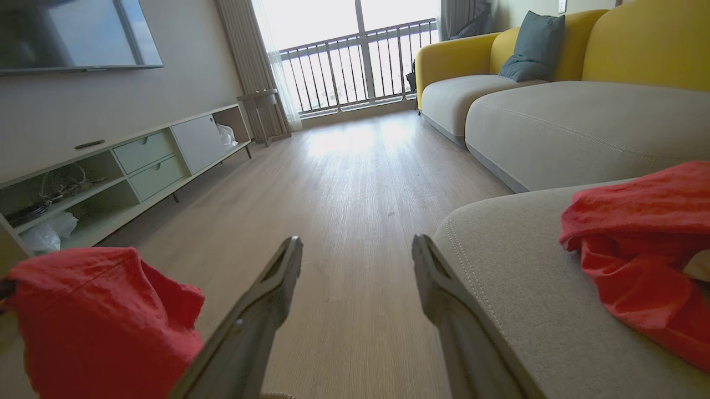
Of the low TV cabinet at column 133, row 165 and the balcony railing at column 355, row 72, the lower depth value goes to the low TV cabinet.
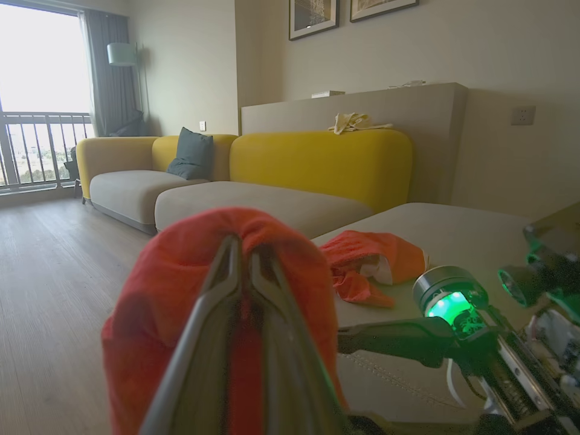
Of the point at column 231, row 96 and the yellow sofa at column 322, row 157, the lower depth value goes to the yellow sofa at column 322, row 157.
